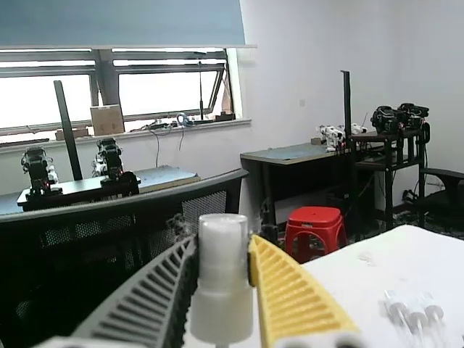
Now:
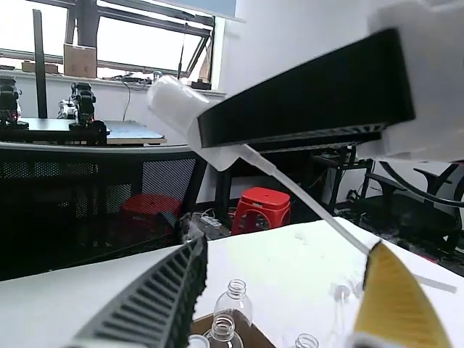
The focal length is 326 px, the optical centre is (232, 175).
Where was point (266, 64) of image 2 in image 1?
[286, 82]
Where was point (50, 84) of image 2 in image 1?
[82, 147]
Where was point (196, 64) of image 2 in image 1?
[217, 99]
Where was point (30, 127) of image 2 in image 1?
[64, 192]
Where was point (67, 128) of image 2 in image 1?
[99, 185]
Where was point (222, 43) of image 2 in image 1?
[238, 73]
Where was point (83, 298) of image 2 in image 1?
out of view
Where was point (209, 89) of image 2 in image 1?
[234, 119]
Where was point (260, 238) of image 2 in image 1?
[319, 267]
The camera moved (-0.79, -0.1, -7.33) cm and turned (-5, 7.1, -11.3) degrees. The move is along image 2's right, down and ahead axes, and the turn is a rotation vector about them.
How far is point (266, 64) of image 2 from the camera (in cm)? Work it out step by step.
In image 1: (286, 82)
Lens distortion: small
Without the rotation = (286, 82) rotated by (5, -7.1, 11.3) degrees = (266, 61)
Shift in y = 61 − 64 = -3 px, too small to triangulate
Estimated depth ≈ 242.3 cm
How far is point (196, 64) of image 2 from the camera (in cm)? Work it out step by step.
In image 1: (217, 99)
Lens distortion: small
Without the rotation = (217, 99) rotated by (5, -7.1, 11.3) degrees = (194, 62)
Shift in x = 194 − 196 = -2 px, too small to triangulate
Estimated depth ≈ 225.3 cm
